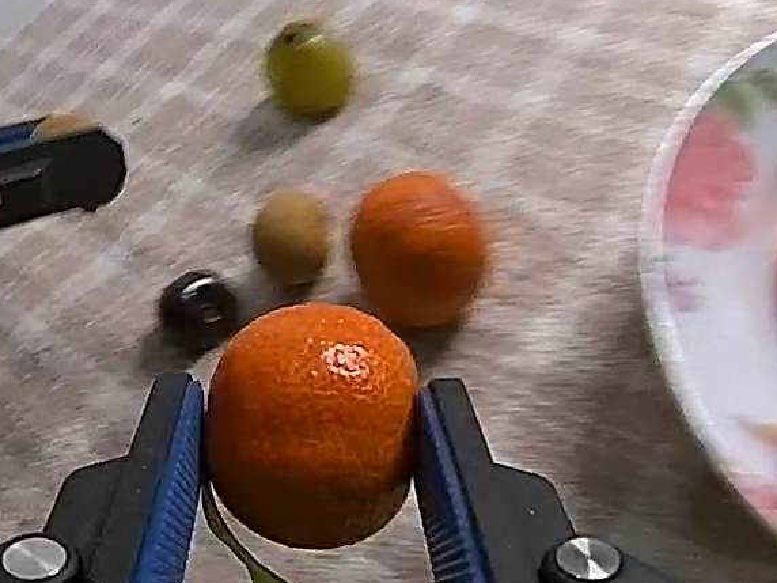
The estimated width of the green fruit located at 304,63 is 3 cm.
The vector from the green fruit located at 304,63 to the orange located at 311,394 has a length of 19 cm.
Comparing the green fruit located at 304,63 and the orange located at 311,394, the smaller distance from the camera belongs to the orange.
